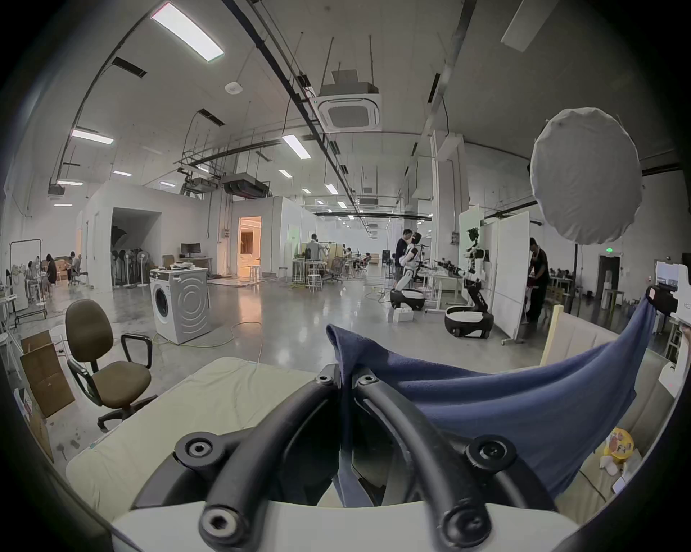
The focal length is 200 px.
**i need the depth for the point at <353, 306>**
425.2 cm

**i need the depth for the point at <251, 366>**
95.9 cm

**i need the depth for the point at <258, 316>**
322.6 cm

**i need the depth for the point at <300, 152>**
410.5 cm

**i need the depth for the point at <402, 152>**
655.6 cm

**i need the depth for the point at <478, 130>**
430.3 cm

